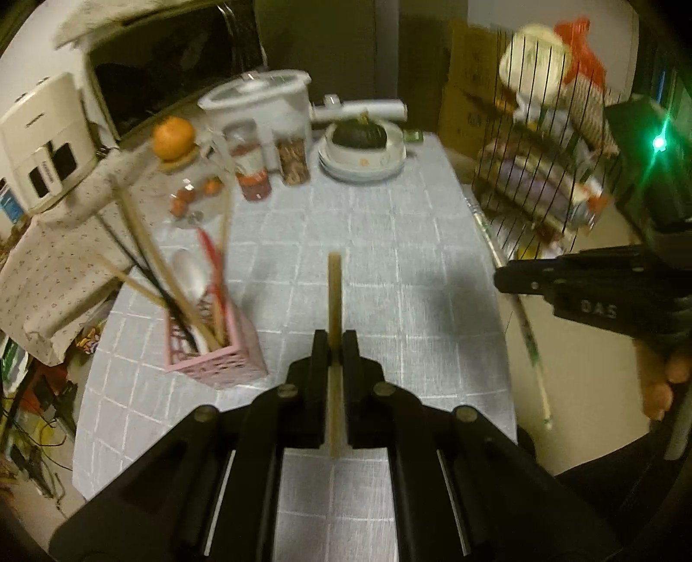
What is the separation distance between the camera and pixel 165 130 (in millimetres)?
317

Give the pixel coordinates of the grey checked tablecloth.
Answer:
(389, 242)

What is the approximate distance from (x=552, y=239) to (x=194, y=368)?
2.509ft

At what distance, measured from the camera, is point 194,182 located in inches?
16.03

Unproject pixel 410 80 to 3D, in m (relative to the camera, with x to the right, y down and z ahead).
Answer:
(0.228, -0.577, 0.621)

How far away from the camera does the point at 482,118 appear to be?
0.834 meters

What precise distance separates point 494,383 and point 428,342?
100 mm

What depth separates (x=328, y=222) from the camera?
0.419m

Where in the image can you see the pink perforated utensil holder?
(216, 363)

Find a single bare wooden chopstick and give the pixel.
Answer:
[334,285]

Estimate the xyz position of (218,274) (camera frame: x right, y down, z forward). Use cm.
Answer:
(-9.1, 0.2, 19.6)

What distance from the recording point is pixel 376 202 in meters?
0.444

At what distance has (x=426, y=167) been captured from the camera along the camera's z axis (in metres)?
0.503

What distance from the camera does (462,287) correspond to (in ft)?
1.100

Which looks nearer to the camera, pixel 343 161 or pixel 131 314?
pixel 131 314

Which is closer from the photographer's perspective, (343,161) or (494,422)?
(494,422)

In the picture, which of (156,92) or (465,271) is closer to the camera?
(465,271)

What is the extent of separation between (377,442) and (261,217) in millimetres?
420

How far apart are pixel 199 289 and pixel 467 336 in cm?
30.7

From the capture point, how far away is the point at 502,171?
466 millimetres
